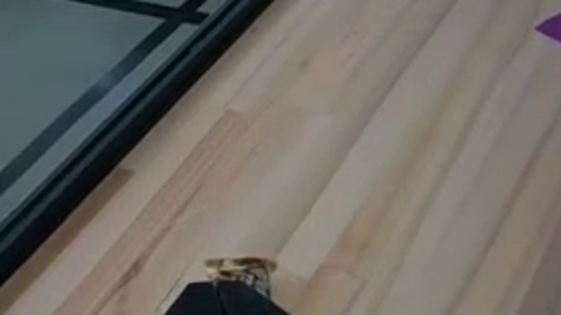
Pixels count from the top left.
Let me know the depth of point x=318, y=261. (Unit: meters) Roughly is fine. It's roughly 0.36 meters from the lens.
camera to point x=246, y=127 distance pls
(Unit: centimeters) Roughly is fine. 44 centimeters, roughly.
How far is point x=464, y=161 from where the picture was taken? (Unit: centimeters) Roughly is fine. It's about 40 centimeters away.
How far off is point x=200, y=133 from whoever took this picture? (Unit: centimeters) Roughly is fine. Point x=200, y=133 sits about 44 centimeters away.
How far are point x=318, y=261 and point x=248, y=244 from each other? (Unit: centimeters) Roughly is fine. ~4 centimeters
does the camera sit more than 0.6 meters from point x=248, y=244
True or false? false
